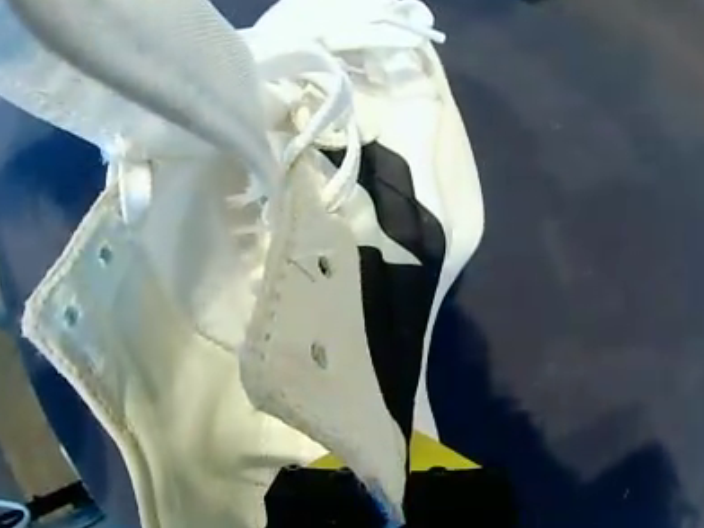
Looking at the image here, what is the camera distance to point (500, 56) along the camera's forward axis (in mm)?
264

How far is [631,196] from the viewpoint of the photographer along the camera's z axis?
0.231m

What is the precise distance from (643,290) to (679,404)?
103 millimetres

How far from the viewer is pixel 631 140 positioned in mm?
236

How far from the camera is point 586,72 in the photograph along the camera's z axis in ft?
0.822

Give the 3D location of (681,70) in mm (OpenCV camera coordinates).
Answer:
(322, -208, 235)

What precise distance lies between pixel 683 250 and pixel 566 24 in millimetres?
230

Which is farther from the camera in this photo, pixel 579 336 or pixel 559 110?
pixel 559 110

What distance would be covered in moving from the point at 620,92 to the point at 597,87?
0.024 metres

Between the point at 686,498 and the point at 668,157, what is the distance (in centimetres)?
30.4

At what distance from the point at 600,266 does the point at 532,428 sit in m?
0.126

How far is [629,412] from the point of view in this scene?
20.8 cm

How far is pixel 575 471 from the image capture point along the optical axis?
20.8cm

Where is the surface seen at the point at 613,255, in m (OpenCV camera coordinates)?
(0.188, -0.009, 0.228)

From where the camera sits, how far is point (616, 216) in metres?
0.231

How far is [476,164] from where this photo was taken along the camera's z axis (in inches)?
9.99

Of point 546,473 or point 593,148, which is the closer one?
point 546,473

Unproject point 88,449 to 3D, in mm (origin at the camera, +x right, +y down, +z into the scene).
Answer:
(-266, 173, 272)

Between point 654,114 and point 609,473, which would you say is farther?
point 654,114

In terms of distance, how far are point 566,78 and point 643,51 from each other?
118 millimetres

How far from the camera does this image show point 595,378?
217 millimetres
